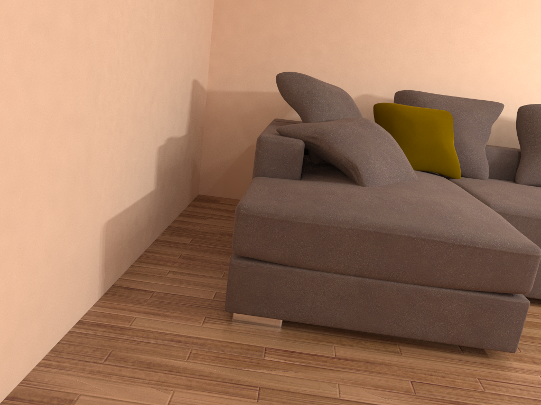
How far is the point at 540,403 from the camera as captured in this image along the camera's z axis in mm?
1766

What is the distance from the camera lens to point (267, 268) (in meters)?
1.98

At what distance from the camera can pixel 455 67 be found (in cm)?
369

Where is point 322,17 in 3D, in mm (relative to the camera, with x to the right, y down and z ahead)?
(407, -1450, 3668)

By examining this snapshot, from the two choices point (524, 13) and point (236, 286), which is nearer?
point (236, 286)

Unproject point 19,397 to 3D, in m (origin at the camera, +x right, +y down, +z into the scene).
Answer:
(-0.79, 0.62, 1.48)

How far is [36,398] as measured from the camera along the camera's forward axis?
4.86 ft

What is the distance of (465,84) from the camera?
3.71 metres

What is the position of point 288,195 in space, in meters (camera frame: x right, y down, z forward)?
(0.08, -0.03, 2.10)

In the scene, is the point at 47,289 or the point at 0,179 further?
the point at 47,289

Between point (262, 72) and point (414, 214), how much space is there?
87.3 inches

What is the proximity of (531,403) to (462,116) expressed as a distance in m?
2.09

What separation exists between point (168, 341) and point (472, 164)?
2400 millimetres

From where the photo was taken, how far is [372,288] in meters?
1.97

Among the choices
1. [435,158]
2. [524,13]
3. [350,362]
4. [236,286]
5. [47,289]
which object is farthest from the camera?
[524,13]

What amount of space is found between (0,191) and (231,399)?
0.98 meters

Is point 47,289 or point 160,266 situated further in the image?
point 160,266

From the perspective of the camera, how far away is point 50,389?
1528mm

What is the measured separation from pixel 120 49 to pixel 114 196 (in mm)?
648

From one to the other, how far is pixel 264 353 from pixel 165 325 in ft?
1.46

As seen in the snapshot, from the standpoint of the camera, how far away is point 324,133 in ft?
8.18

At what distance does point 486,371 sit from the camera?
76.1 inches

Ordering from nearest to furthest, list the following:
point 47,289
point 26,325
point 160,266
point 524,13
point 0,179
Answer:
point 0,179
point 26,325
point 47,289
point 160,266
point 524,13
